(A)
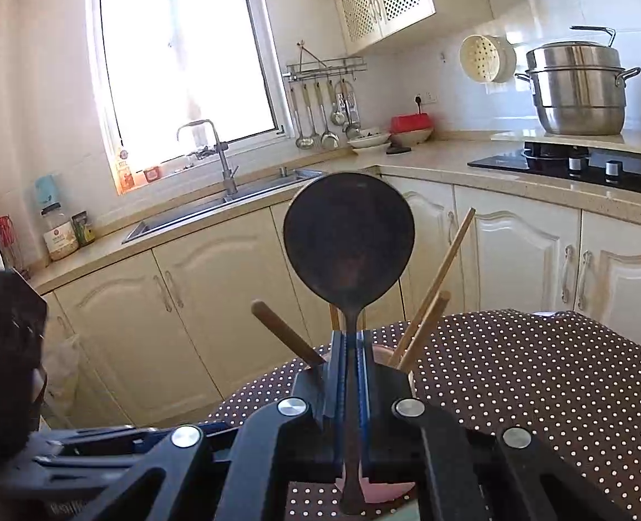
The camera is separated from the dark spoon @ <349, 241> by 0.114 m.
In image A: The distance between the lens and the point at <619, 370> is 0.238 m.
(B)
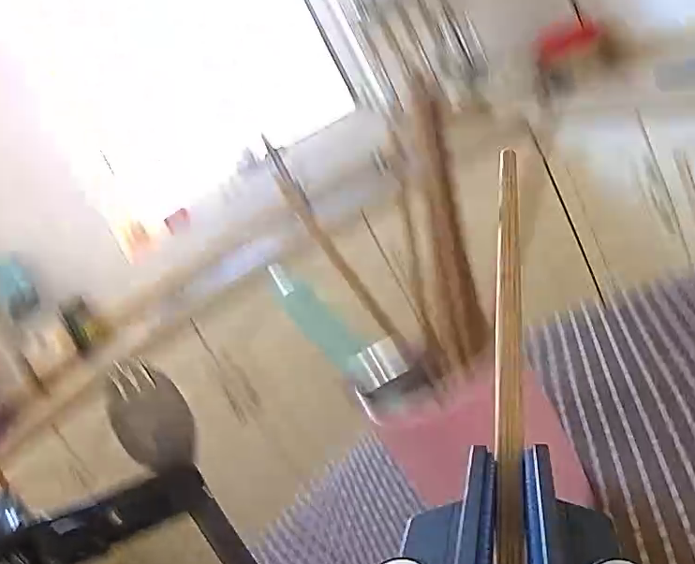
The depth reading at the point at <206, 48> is 1.771 m.
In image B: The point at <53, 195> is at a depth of 1.664 m.
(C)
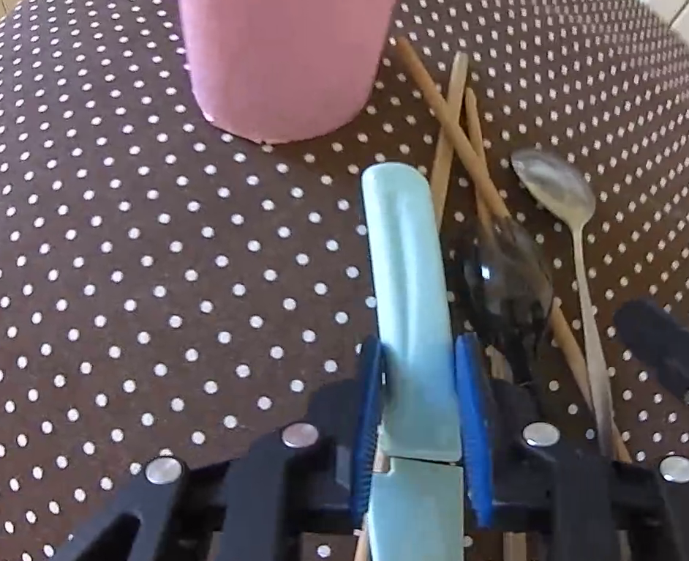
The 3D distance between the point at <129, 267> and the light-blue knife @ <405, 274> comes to 0.092 m.
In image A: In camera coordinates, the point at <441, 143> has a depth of 1.458 m.
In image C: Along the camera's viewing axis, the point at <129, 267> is 0.141 m out.
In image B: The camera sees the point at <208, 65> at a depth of 1.781 m.
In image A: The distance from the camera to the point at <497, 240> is 0.795 m.
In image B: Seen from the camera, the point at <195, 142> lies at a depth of 1.816 m.
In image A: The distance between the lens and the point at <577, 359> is 0.279 m.
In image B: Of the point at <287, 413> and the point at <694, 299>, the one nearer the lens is the point at <694, 299>.
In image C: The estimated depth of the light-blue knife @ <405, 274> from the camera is 0.129 m.
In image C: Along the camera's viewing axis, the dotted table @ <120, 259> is 0.142 m out.
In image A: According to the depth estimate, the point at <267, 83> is 1.619 m from the camera.
